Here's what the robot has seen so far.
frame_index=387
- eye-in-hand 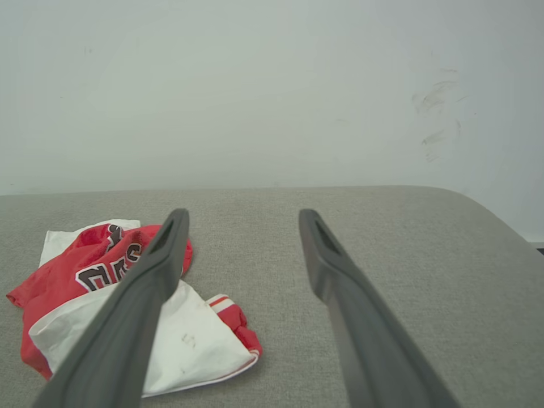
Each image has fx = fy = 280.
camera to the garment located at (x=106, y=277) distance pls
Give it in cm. 21.1 cm.
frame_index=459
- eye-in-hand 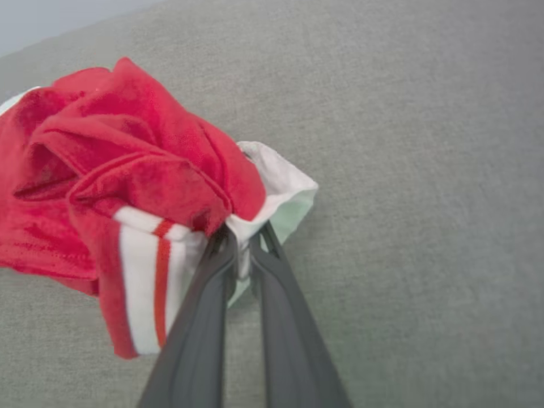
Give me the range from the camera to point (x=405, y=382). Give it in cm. 13.4 cm.
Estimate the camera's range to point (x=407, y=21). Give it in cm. 23.1 cm.
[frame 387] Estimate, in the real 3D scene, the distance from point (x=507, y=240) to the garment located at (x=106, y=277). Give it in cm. 48.2 cm.
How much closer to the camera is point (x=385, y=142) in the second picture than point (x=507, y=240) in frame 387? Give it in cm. 20.6 cm.
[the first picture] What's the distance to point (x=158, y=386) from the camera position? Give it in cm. 19.3 cm.
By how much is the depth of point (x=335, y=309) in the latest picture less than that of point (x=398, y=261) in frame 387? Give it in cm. 19.0 cm.
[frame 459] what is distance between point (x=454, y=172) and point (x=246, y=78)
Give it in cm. 15.8 cm.
